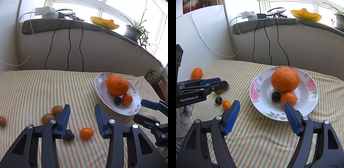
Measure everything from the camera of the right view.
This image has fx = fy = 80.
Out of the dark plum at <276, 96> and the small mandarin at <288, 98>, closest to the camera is the small mandarin.
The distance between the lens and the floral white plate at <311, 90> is 175 mm.
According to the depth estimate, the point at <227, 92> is 247 mm from the camera.
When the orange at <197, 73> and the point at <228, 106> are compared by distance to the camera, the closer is the point at <228, 106>.
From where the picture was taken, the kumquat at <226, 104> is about 191 mm away.
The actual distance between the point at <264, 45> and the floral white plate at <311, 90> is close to 352 mm.
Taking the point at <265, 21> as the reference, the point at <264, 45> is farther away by 96 mm.
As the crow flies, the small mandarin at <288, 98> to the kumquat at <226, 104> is 153 mm.
